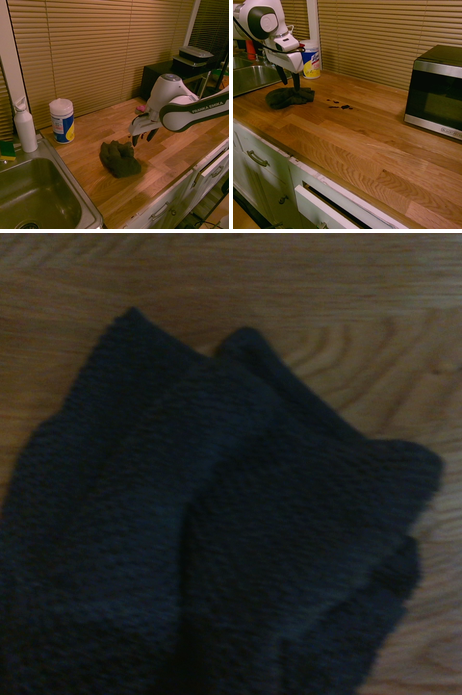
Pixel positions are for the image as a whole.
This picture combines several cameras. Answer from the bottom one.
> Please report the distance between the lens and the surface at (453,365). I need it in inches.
9.9 inches
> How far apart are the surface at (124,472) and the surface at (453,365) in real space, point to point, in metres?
0.147 metres
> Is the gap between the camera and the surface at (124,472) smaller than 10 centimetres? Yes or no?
no
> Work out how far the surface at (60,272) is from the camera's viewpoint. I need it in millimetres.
276 millimetres
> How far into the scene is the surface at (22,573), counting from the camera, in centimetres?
23.5 centimetres
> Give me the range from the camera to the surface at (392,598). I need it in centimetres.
22.6 centimetres
